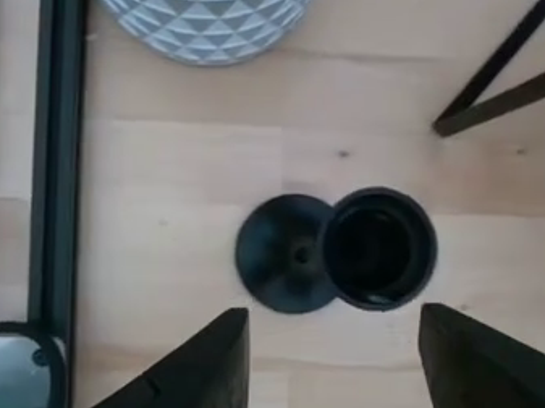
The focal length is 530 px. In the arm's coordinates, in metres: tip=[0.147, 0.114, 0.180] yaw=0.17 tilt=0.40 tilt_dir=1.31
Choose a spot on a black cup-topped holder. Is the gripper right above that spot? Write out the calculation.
Black cup-topped holder: at (348, 251)
Spot straight below the gripper: (244, 272)
Gap right in the image ≈ 0.015 m
Gap up in the image ≈ 0.015 m
Image right, in the arm's axes = (cos(yaw), sin(yaw)) = (cos(0.17), sin(0.17)) = (0.986, 0.169)
Image up, in the arm's axes = (-sin(yaw), cos(yaw)) = (-0.169, 0.986)
Move = gap right × image right + gap up × image up = 0.015 × (0.986, 0.169) + 0.015 × (-0.169, 0.986) = (0.012, 0.017) m
Target = tip + move = (0.147, 0.114) + (0.012, 0.017) = (0.159, 0.131) m
Distance to move = √(0.012² + 0.017²) = 0.021 m
Lined up (within 0.02 m)? 0.021 ≥ 0.02, so no
